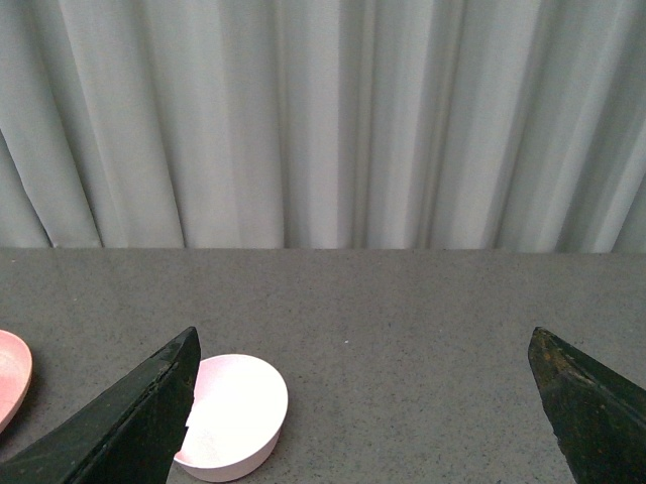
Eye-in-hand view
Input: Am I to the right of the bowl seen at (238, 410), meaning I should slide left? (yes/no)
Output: Yes
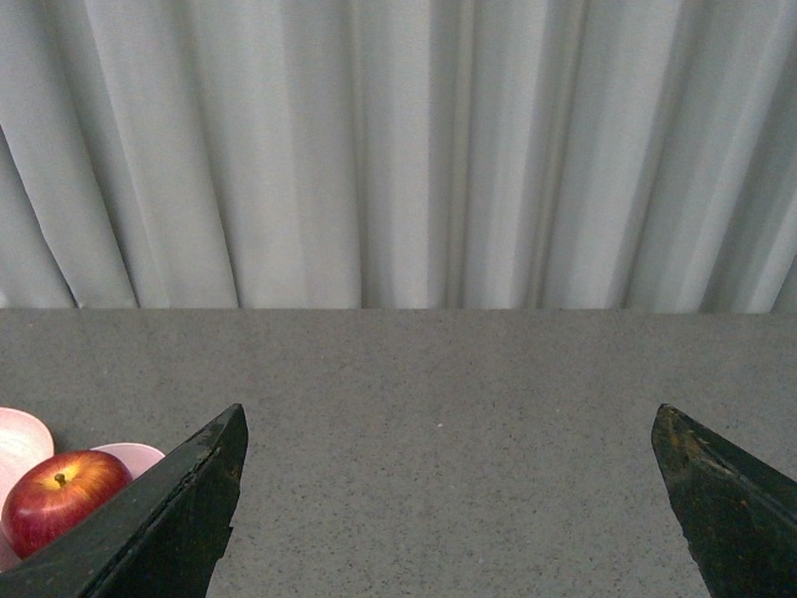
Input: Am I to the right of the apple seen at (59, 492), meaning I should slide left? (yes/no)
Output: Yes
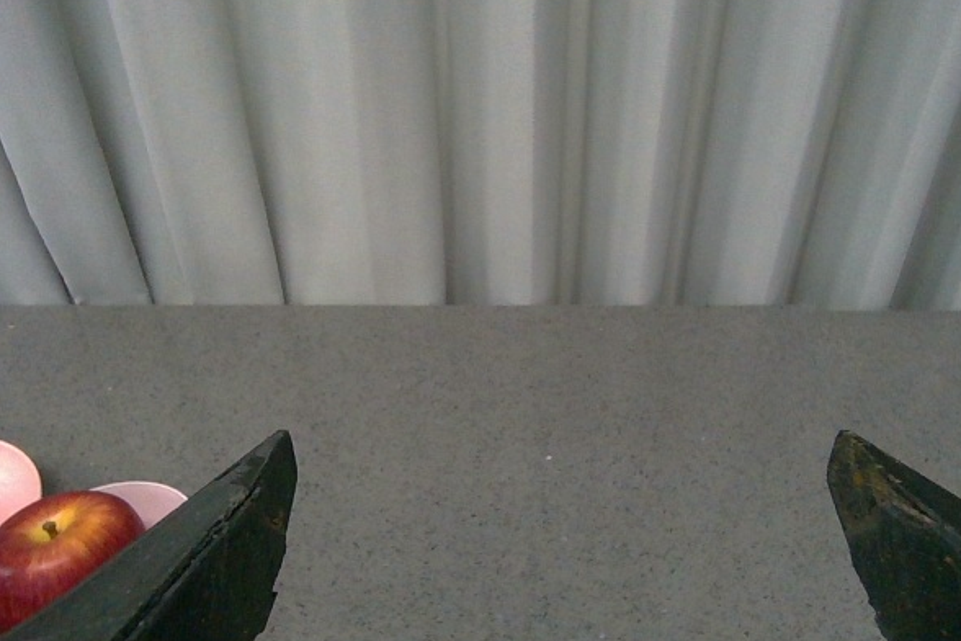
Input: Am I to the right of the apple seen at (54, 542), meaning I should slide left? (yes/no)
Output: Yes
